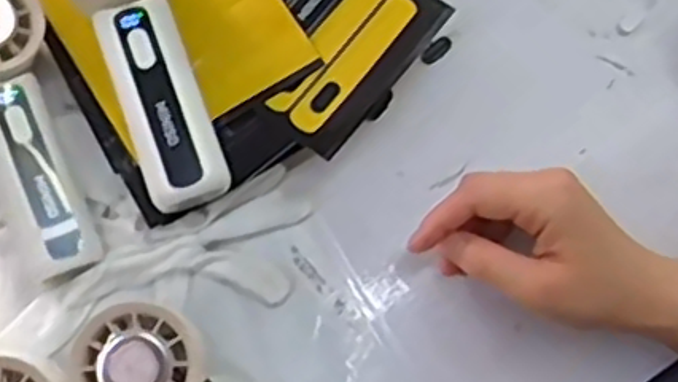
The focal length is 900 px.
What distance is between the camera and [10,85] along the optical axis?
458 mm

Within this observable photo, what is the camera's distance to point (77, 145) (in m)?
0.480

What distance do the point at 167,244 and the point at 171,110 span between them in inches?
2.74

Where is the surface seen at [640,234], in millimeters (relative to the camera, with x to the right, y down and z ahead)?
(169, 25, 502)

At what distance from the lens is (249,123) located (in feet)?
1.512

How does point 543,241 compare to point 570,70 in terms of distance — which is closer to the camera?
point 543,241

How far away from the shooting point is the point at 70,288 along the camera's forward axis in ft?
1.501

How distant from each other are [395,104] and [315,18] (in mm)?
65

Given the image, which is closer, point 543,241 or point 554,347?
point 543,241

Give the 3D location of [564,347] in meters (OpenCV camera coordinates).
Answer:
(0.118, 0.082, 0.473)

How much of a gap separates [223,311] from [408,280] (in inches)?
3.81

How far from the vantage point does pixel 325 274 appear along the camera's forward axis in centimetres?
47.7

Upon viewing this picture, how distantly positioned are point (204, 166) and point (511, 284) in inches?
6.15

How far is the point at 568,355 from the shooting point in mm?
473

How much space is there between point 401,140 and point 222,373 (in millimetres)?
154

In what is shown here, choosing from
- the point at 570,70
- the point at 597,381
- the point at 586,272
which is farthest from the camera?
the point at 570,70

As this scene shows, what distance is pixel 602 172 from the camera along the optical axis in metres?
0.506

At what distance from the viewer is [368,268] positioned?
1.575 feet

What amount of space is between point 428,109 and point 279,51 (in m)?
0.091

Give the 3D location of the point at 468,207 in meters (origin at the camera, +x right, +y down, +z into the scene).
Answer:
(0.062, 0.008, 0.433)

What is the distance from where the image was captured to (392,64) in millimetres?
480

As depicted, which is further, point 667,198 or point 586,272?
point 667,198

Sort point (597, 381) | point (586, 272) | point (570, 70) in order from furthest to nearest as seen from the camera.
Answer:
point (570, 70)
point (597, 381)
point (586, 272)
